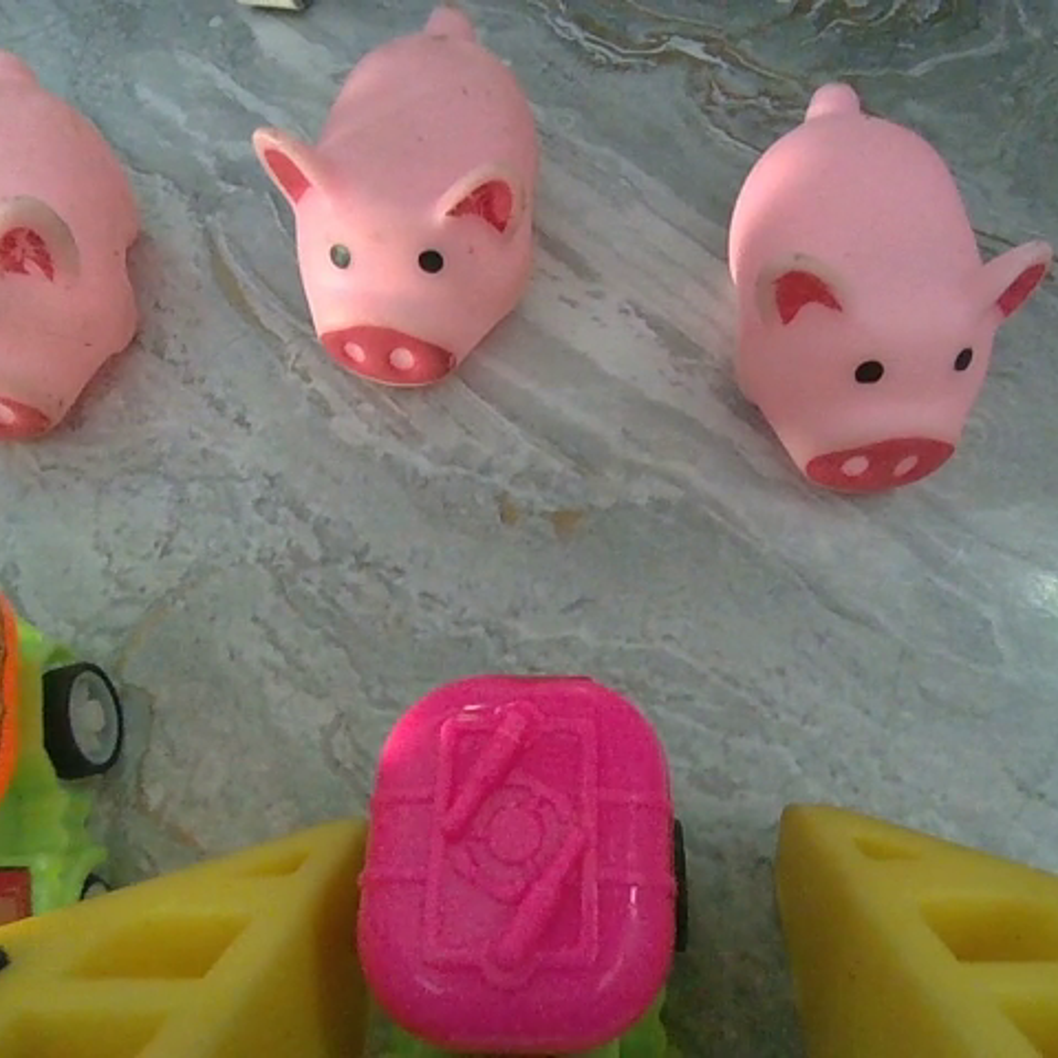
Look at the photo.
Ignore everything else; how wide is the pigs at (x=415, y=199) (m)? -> 0.037
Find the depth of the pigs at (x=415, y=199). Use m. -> 0.102
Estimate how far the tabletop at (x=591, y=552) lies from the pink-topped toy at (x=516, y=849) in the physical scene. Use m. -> 0.050
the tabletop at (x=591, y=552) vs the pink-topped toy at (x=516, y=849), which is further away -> tabletop
